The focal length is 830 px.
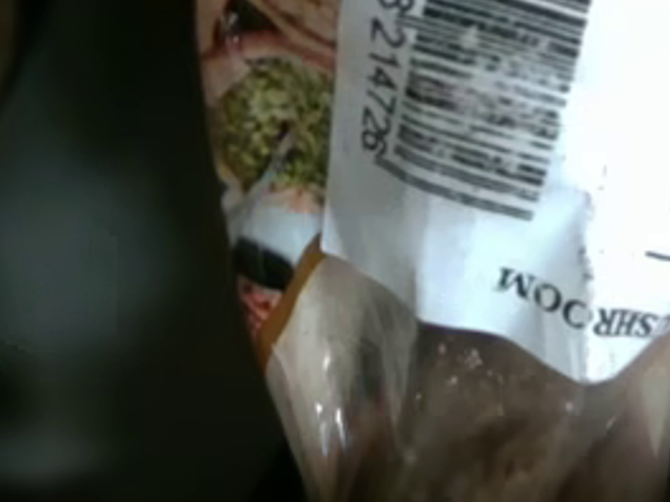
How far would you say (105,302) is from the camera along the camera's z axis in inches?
4.47

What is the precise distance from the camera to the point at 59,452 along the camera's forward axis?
0.117 m

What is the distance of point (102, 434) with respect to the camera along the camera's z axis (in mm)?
116

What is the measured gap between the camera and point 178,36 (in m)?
0.107

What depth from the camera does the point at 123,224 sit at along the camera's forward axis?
0.366ft

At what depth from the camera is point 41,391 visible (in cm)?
11.6

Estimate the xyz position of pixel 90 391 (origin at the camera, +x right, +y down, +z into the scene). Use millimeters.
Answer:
(-31, 18, 116)

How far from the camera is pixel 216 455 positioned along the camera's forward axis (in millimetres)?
117

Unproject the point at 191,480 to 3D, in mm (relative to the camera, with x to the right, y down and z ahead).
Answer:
(-19, 31, 117)

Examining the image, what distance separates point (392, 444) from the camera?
7.4 cm

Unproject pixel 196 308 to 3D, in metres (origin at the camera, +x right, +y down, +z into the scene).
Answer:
(-0.018, 0.007, 0.114)

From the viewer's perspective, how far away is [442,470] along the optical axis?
73mm
